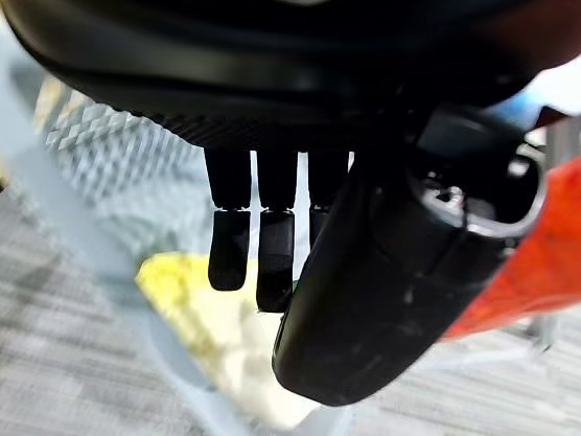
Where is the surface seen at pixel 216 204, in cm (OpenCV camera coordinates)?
(-3.2, -0.6, 14.1)

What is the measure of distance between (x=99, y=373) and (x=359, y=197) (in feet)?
2.224

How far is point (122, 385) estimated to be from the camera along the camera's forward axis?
569mm

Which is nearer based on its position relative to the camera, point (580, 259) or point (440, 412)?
point (580, 259)

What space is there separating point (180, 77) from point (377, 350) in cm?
6.7

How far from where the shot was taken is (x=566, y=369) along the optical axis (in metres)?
0.989

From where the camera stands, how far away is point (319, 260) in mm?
67

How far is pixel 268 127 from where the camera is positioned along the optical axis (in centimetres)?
7.4

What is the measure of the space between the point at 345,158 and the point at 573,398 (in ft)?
4.344

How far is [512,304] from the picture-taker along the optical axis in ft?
0.235

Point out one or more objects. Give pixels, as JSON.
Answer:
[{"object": "pale yellow vegetable", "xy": [200, 302]}]

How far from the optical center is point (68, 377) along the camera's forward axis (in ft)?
1.803

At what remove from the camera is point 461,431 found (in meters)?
0.751

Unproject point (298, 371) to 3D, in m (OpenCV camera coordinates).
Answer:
(0.002, 0.043, 0.086)

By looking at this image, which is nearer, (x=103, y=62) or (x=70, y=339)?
(x=103, y=62)

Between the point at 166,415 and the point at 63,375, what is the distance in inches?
7.28

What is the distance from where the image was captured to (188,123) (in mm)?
75
